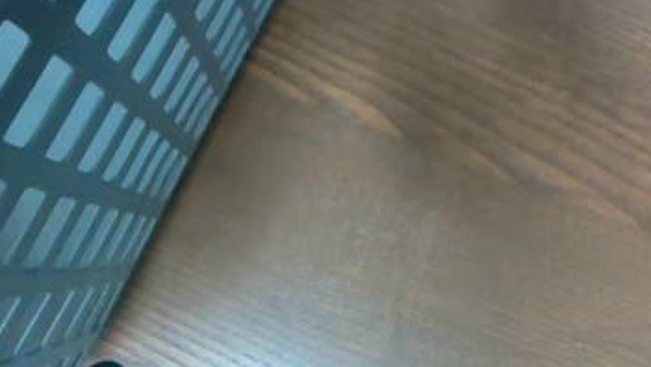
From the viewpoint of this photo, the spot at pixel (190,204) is 15.1 in away.
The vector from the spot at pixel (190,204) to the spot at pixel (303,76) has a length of 4.2 in.
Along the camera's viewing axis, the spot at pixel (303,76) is 15.4 in out.
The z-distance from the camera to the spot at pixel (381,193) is 14.8 in.
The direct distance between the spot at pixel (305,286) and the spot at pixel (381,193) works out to 2.9 in.
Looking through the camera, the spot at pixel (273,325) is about 14.5 in away.
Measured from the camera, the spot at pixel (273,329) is 14.5 in away.
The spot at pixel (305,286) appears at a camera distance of 14.6 in.
